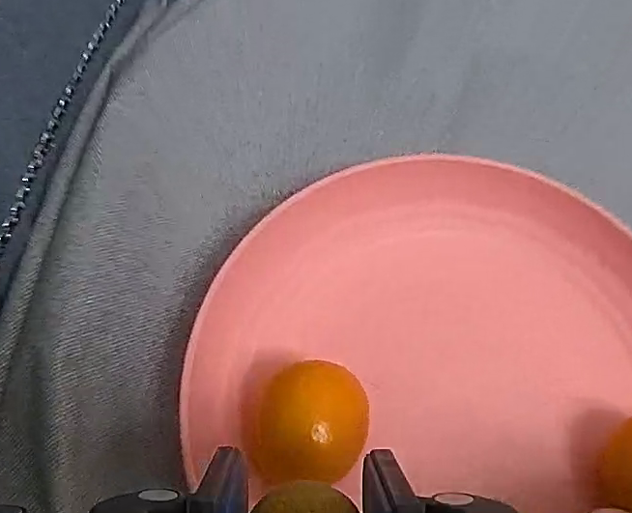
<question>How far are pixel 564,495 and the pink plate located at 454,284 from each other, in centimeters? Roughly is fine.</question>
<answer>9</answer>
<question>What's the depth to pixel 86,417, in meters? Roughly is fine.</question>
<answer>0.21</answer>
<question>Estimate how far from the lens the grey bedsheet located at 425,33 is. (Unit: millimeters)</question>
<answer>341</answer>
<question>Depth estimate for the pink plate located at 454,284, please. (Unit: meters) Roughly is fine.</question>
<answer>0.27</answer>
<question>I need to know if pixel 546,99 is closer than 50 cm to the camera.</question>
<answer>yes</answer>
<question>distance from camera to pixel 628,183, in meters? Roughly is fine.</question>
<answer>0.32</answer>
